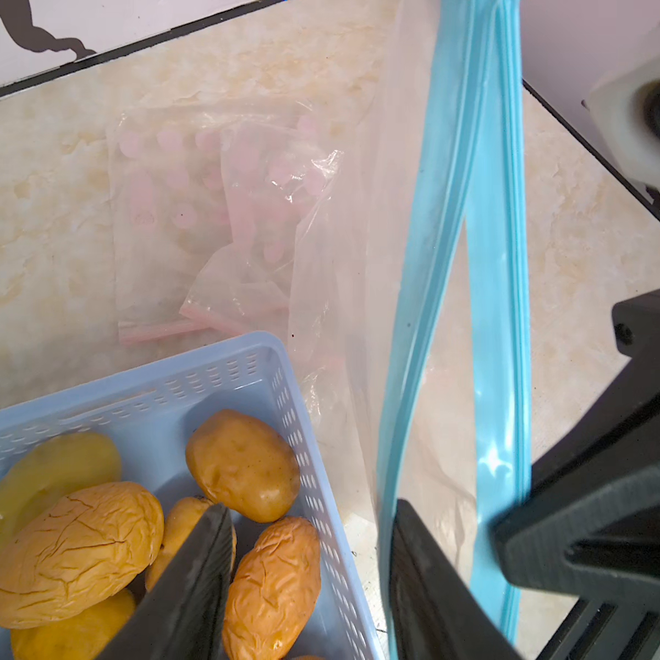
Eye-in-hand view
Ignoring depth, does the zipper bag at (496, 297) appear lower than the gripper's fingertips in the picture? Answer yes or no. No.
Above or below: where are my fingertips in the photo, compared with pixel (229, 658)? Above.
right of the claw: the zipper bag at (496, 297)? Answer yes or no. Yes.
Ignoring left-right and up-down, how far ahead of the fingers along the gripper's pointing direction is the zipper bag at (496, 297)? About 0.023 m.
